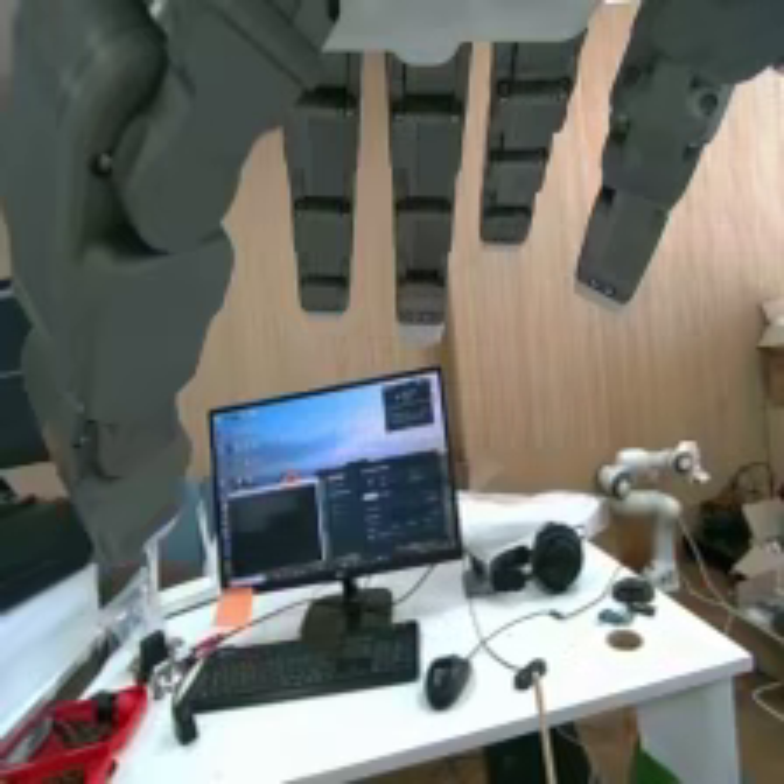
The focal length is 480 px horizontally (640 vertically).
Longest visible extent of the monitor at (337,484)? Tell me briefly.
close to 21 in
